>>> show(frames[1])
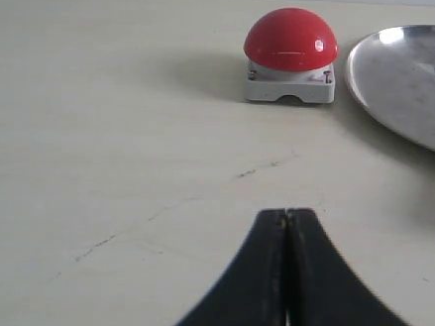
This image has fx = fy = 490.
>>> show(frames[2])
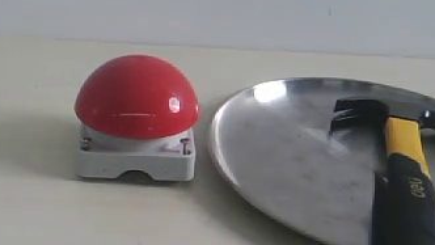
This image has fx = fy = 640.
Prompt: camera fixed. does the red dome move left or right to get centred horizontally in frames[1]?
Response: Left.

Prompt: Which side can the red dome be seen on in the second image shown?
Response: Left.

